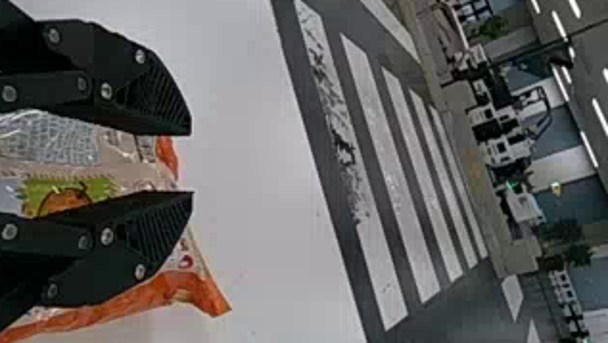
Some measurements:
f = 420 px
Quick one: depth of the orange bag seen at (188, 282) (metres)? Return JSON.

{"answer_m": 0.280}

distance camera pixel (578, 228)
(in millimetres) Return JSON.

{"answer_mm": 12420}

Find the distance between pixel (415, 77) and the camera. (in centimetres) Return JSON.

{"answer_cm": 571.1}

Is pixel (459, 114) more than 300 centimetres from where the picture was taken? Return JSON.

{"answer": true}

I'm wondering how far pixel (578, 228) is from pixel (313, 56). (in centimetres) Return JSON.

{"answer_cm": 1301.3}

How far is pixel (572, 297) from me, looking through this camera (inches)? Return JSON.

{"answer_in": 478.6}

